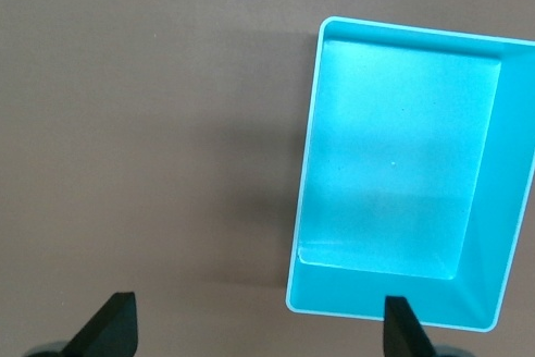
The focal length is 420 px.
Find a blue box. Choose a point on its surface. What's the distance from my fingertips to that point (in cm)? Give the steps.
Where the fingertips would meet: at (264, 306), depth ≈ 16.4 cm
Blue box: at (427, 118), depth ≈ 52.0 cm
Ahead = object depth - fingertip depth = 52.0 - 16.4 = 35.6 cm
Right of the fingertips ≈ 17.9 cm
Down from the fingertips ≈ -10.3 cm
Straight-line distance = √(ahead² + right² + down²) = √(35.6² + 17.9² + (-10.3)²) = 41.2 cm
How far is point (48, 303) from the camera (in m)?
0.58
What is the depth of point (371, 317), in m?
0.47
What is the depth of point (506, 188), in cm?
46.7
